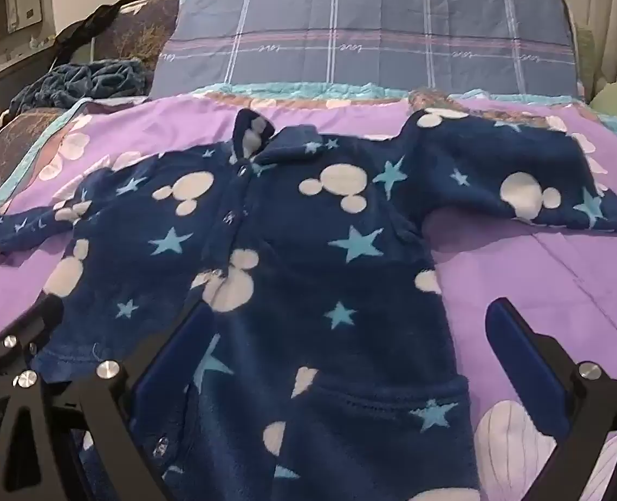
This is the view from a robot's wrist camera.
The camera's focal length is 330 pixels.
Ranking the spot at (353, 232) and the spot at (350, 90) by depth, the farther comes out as the spot at (350, 90).
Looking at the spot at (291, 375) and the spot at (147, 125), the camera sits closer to the spot at (291, 375).
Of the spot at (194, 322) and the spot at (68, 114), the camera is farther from the spot at (68, 114).
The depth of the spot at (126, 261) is 33.2 centimeters.
